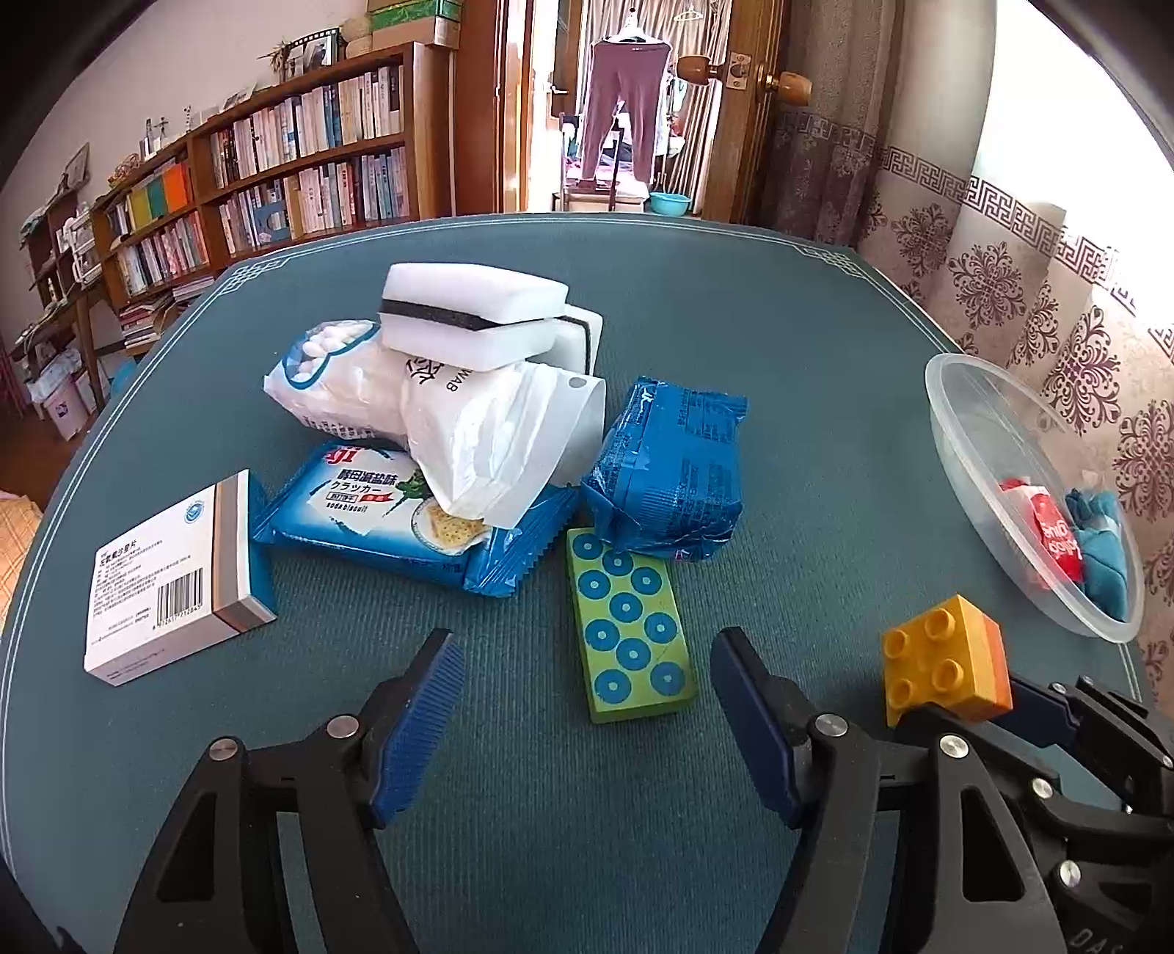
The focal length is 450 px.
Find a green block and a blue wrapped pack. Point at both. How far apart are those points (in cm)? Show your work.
Green block: at (630, 624), depth ~ 12.8 cm
Blue wrapped pack: at (668, 478), depth ~ 13.6 cm
Difference in the image plane ~ 4.5 cm
Depth difference = 13.6 - 12.8 = 0.8 cm
Total distance = sqrt(difference in the image plane**2 + depth difference**2) = sqrt(4.5**2 + 0.8**2) = 4.6 cm
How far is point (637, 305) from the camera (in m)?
0.270
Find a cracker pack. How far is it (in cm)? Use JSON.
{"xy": [412, 521], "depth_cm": 13.4}
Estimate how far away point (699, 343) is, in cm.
24.7
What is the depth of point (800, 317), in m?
0.288
